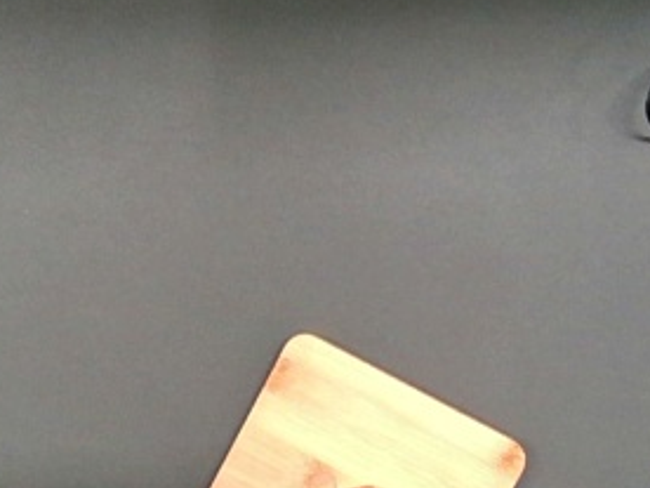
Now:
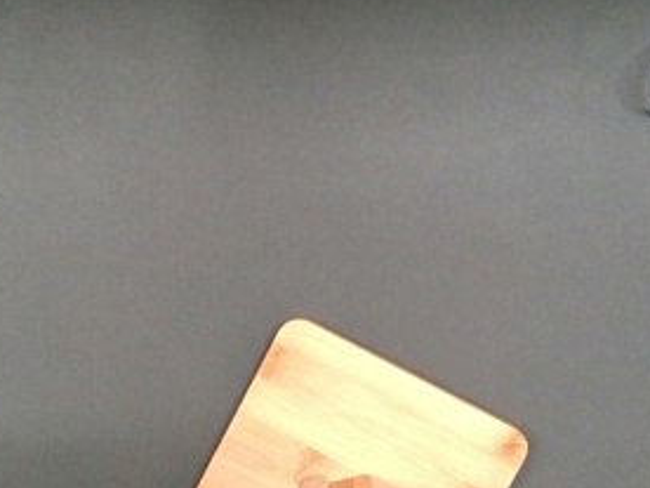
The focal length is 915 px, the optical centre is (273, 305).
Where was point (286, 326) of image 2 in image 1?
[292, 341]
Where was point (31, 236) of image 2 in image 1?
[47, 253]
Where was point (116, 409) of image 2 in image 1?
[127, 420]
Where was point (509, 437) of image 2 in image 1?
[508, 449]
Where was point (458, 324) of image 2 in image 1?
[458, 339]
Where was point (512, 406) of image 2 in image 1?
[510, 419]
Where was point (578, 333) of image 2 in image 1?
[573, 349]
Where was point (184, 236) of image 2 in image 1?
[195, 254]
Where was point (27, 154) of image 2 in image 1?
[44, 174]
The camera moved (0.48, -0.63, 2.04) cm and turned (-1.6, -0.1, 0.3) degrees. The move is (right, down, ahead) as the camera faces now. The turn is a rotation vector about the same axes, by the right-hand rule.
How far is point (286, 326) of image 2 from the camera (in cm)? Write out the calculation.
Match in image 1: (292, 341)
Lens distortion: small
With the camera's turn undone = (292, 341) rotated by (1.6, 0.1, -0.3) degrees = (294, 315)
Disparity in y = 315 − 326 = -11 px
Pixels from centre = 315 − 305 = 10 px
Depth = (focal length × move down − pixels from centre × move ahead) ÷ disparity = (915 × (-0.63) − 10 × 2.04) ÷ (-11) = (-576.45 − 20.4) ÷ (-11) = -596.85 ÷ (-11) = 54.3 cm
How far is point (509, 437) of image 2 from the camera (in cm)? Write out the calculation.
Match in image 1: (508, 449)
Lens distortion: small
With the camera's turn undone = (508, 449) rotated by (1.6, 0.1, -0.3) degrees = (509, 422)
Disparity in y = 422 − 437 = -15 px
Pixels from centre = 422 − 305 = 117 px
Depth = (focal length × move down − pixels from centre × move ahead) ÷ disparity = (915 × (-0.63) − 117 × 2.04) ÷ (-15) = (-576.45 − 238.68) ÷ (-15) = -815.13 ÷ (-15) = 54.3 cm
